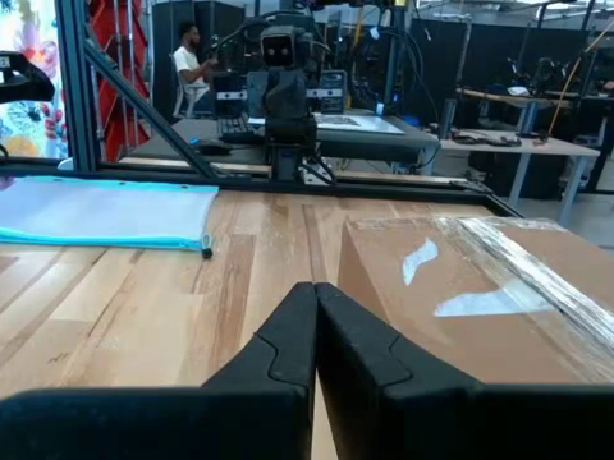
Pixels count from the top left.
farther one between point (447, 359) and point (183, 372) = point (183, 372)
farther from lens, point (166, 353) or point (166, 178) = point (166, 178)
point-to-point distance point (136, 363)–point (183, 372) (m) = 0.039
